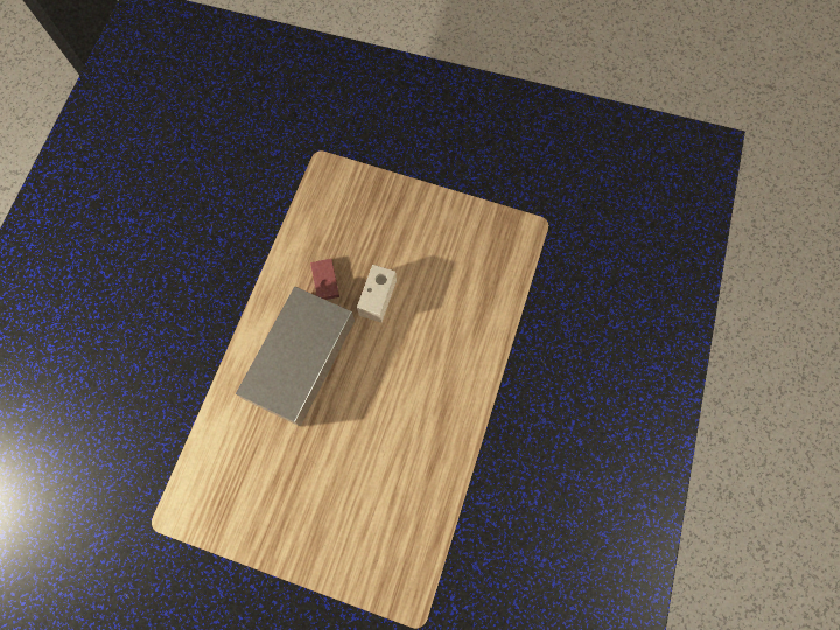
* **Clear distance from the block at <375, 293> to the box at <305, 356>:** 1.1cm
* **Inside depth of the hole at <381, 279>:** 1.0cm
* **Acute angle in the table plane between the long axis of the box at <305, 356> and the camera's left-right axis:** 65 deg
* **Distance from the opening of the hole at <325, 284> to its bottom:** 0.4cm
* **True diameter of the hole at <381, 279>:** 1.9cm
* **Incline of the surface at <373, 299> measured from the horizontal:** 1 deg
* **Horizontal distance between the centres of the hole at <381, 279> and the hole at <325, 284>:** 9.1cm
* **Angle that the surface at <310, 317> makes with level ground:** 0 deg
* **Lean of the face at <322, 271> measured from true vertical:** 90 deg
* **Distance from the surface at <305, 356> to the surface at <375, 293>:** 14.5cm
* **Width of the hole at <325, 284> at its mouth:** 1.8cm
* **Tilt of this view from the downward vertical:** 18 deg
